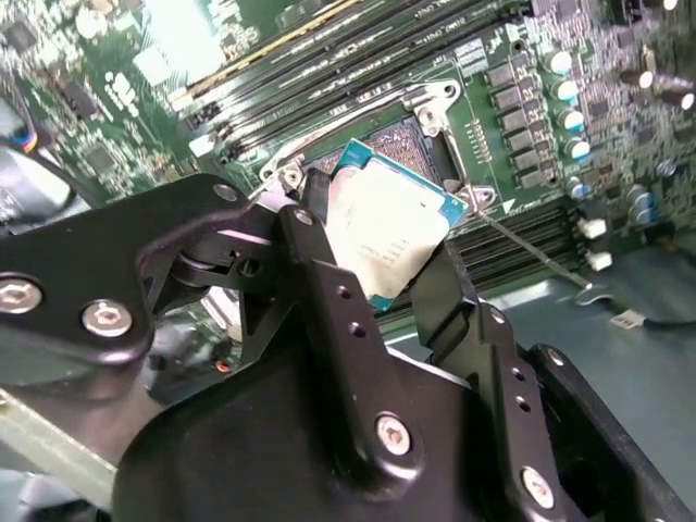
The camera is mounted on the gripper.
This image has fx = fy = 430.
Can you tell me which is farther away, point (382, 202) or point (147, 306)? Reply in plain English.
When point (382, 202) and point (147, 306) are compared by camera distance, the farther is point (382, 202).
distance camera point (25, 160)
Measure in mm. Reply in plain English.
The camera sees point (25, 160) at a depth of 236 mm.
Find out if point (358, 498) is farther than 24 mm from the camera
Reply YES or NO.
YES
